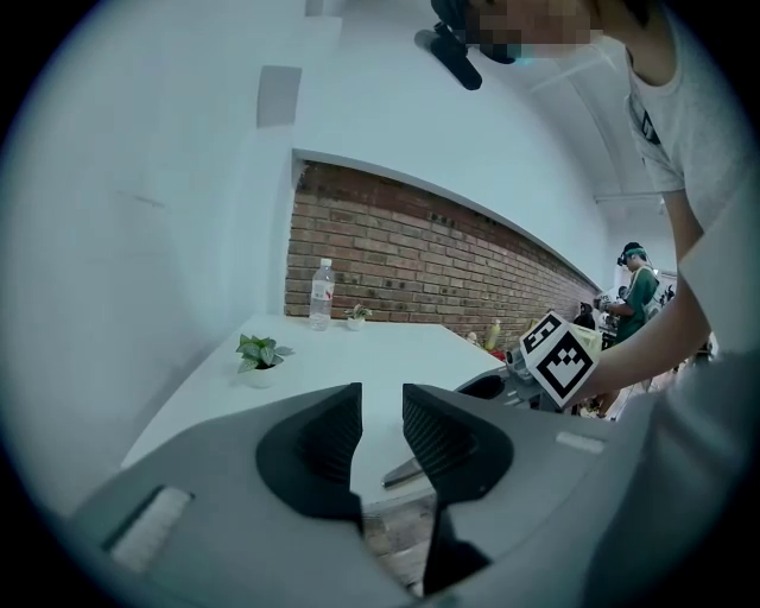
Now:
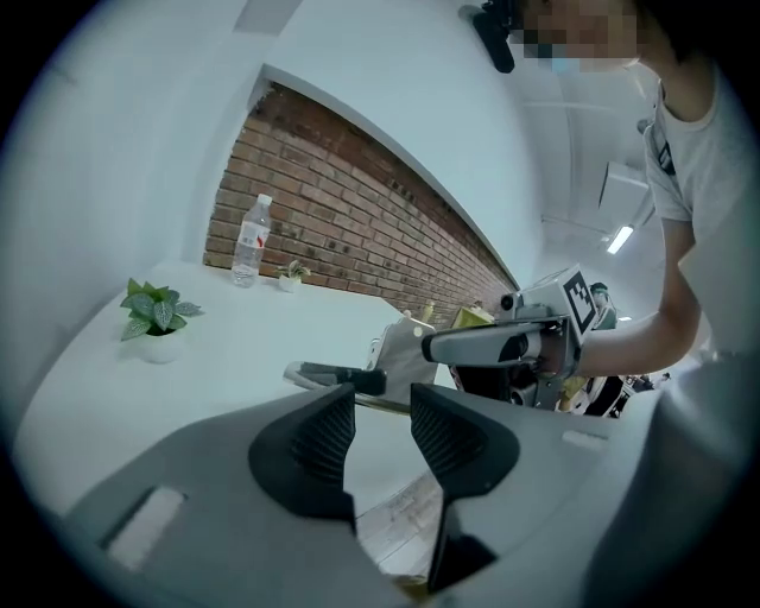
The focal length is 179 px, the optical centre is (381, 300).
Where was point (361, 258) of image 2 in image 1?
[417, 290]
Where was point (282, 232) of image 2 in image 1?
[344, 280]
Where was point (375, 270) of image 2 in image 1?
[433, 298]
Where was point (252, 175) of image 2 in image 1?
[312, 239]
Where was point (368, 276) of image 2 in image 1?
[427, 305]
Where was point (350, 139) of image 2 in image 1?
[384, 189]
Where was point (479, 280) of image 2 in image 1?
[546, 286]
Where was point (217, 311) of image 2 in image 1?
[302, 350]
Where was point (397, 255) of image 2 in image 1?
[451, 280]
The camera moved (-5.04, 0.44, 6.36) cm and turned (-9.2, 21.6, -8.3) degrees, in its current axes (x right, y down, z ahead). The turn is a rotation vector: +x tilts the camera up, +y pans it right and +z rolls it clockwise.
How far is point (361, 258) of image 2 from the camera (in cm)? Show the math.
In image 1: (417, 290)
Lens distortion: small
With the camera's turn undone = (417, 290) rotated by (9.2, -21.6, 8.3) degrees = (352, 261)
Shift in x = 352 - 361 = -9 px, too small to triangulate
Depth ≈ 90.5 cm
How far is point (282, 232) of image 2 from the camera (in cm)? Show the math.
In image 1: (344, 280)
Lens distortion: too large to triangulate
Depth ≈ 63.6 cm
